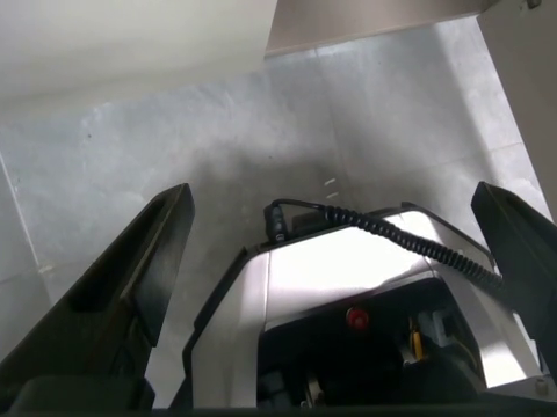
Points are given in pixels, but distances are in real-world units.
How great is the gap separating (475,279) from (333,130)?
35.4 cm

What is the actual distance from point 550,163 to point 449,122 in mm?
198

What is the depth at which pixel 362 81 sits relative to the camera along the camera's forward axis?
67.4cm

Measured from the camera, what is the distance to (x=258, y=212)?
2.245 feet

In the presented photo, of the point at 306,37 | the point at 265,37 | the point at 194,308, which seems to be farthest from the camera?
the point at 194,308

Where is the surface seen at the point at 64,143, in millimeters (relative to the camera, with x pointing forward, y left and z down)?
(621, 335, -103)

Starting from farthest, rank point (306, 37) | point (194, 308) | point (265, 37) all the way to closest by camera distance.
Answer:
point (194, 308) → point (306, 37) → point (265, 37)

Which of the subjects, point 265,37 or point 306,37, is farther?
point 306,37

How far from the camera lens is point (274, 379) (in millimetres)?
486

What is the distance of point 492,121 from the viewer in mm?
724

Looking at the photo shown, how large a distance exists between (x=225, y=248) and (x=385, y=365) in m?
0.338

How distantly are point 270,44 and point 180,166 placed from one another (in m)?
0.249

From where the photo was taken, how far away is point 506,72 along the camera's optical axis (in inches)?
23.18

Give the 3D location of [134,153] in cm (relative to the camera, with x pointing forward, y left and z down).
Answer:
(63.9, 23.4, -9.0)

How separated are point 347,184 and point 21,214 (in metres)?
0.542

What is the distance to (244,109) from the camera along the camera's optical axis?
2.140ft

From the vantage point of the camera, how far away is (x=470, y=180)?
0.741 meters

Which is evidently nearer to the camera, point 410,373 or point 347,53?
point 410,373

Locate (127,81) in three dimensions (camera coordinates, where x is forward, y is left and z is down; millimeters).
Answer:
(484, 186, -157)

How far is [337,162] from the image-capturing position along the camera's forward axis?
0.693 metres

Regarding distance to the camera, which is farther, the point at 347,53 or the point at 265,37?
the point at 347,53

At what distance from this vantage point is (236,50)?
460mm

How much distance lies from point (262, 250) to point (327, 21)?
1.149ft
